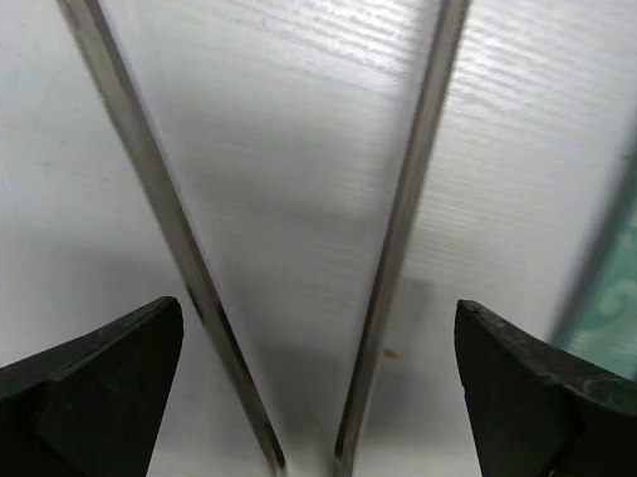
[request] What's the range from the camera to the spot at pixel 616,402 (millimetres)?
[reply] Approximately 69 millimetres.
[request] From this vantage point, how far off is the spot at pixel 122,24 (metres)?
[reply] The spot at pixel 122,24 sits about 0.145 metres away.
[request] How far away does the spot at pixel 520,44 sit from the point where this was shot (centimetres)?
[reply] Looks like 14.3 centimetres.
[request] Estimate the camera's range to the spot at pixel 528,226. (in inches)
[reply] 6.2 inches.
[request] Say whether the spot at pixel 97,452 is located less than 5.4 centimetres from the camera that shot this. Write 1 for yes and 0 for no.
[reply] 0
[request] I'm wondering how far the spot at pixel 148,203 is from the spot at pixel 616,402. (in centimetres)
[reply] I get 13.7 centimetres.
